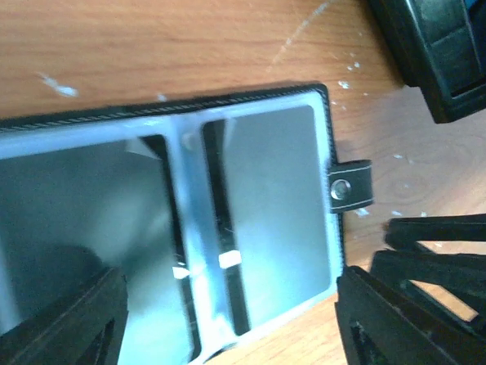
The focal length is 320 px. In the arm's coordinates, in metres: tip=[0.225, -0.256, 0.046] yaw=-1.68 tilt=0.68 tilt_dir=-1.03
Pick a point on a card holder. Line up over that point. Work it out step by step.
Card holder: pixel (204, 195)
Spot straight below the gripper: (194, 264)
Offset right in the picture ~ 0.003 m
Offset up in the picture ~ 0.025 m
Picture right, in the arm's axes = (cos(yaw), sin(yaw)) = (cos(-1.68), sin(-1.68)) = (-0.109, -0.994)
Picture up, in the arm's axes = (-sin(yaw), cos(yaw)) = (0.994, -0.109)
Move = offset right * picture right + offset up * picture up = 0.003 * (-0.109, -0.994) + 0.025 * (0.994, -0.109) = (0.025, -0.006) m
Target = tip + move = (0.225, -0.256) + (0.025, -0.006) = (0.250, -0.262) m
Length of the move = sqrt(0.025**2 + (-0.006)**2) = 0.026 m
Already lined up (within 0.02 m)? 0.026 >= 0.02, so no
